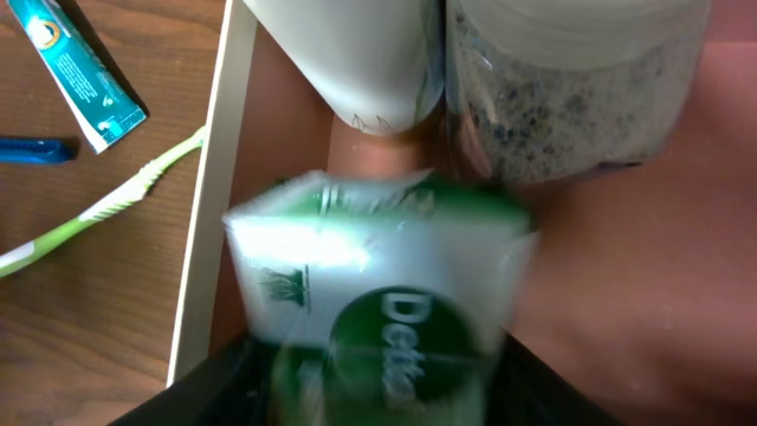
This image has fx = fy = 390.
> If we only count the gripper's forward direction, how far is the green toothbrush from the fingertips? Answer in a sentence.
Depth-wise, along the approach, the green toothbrush lies in front of the fingers by 110 mm.
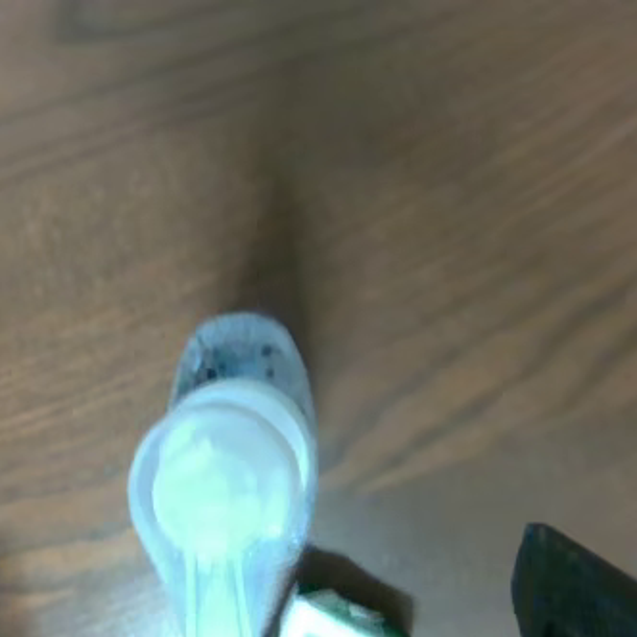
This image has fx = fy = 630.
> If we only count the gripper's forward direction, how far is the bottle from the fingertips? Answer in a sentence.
Depth-wise, along the approach, the bottle lies in front of the fingers by 30 mm.
